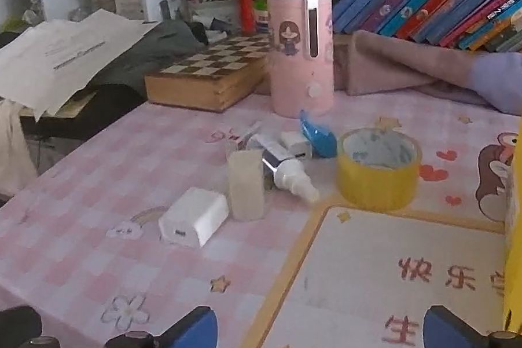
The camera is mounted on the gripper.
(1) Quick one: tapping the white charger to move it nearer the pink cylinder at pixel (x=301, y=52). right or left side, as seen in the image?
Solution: left
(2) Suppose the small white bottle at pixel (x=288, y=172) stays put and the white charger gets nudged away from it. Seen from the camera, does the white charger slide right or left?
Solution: left
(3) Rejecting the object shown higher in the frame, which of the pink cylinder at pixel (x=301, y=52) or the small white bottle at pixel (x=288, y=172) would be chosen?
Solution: the small white bottle
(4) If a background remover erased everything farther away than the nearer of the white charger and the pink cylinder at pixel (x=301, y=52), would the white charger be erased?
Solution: no
